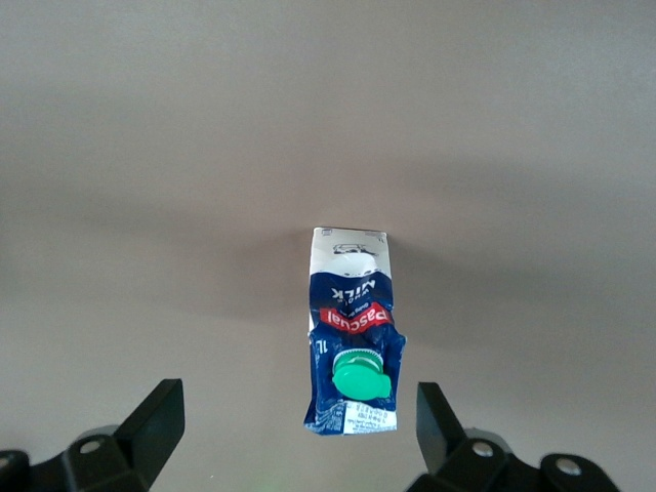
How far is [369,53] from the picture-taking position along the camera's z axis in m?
0.343

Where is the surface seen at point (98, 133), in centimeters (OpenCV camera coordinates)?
(-22.3, -11.0, 37.9)

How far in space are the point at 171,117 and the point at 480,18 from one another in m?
0.286

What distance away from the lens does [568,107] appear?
1.158 feet

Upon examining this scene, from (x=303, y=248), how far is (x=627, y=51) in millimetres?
337

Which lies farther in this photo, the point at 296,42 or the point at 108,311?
the point at 108,311

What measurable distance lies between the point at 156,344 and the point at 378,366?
0.339 m

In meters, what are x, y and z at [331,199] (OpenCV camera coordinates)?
(0.001, -0.048, 0.396)

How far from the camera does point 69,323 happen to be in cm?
46.8

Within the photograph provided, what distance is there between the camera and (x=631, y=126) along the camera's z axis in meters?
0.357

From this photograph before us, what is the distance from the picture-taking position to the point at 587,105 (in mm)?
352

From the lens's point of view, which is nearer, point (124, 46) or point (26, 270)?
point (124, 46)

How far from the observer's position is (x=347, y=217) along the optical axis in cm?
40.3

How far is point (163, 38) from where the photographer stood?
34.4 cm

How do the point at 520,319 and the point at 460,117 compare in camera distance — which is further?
the point at 520,319

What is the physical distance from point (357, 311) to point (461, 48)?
244mm

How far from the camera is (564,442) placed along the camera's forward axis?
0.510 metres

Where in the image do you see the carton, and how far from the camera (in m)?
(352, 334), 0.255 m
